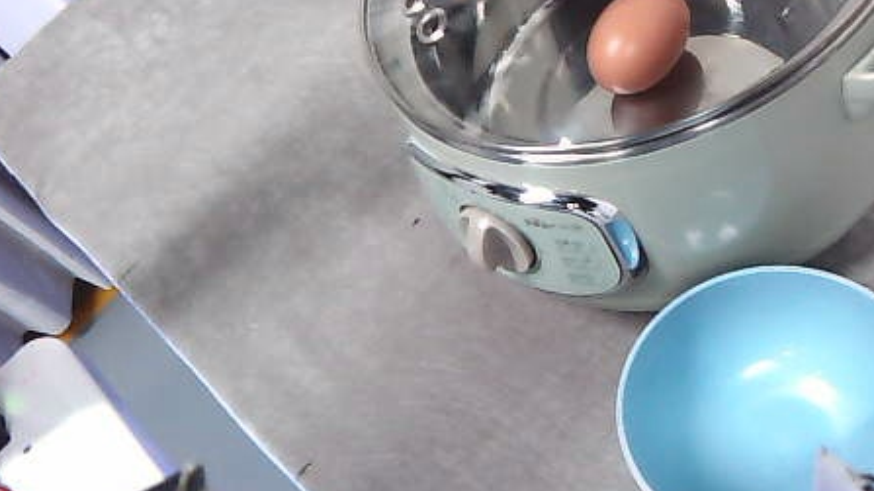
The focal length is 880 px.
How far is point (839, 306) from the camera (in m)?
0.36
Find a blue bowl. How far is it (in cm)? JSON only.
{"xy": [771, 366], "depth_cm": 39.4}
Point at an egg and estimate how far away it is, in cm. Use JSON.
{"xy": [636, 44], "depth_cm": 41.1}
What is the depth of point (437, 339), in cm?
48.0
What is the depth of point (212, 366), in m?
0.52
